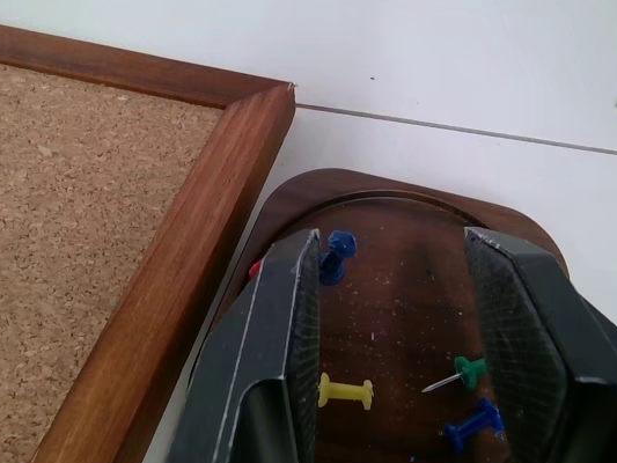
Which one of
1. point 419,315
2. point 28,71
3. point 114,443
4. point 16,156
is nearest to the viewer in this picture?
point 114,443

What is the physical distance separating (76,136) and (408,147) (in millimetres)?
112

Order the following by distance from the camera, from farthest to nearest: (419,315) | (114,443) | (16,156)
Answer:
(16,156), (419,315), (114,443)

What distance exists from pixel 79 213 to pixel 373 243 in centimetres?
8.6

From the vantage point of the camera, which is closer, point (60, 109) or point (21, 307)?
point (21, 307)

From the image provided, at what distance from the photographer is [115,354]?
11.2cm

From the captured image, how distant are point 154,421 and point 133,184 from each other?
0.069 m

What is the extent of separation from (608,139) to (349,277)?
0.120 meters

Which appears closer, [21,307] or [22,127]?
[21,307]

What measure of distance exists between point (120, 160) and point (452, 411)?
0.396 feet

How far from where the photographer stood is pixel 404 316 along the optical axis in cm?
12.2

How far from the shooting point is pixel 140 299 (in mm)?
119

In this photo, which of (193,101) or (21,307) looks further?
(193,101)

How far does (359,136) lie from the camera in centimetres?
16.5

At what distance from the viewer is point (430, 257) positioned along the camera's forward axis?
0.131 metres

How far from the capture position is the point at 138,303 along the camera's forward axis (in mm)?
119

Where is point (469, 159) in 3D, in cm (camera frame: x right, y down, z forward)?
(5.7, -2.6, 16.0)

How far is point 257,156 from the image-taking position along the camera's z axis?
145 millimetres

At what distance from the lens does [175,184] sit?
0.142 metres

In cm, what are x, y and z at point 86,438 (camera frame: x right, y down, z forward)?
(-4.8, 4.5, 10.2)

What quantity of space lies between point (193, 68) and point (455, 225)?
0.110m

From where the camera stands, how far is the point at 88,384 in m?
0.109

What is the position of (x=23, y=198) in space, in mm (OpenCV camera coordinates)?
(-85, -10, 138)
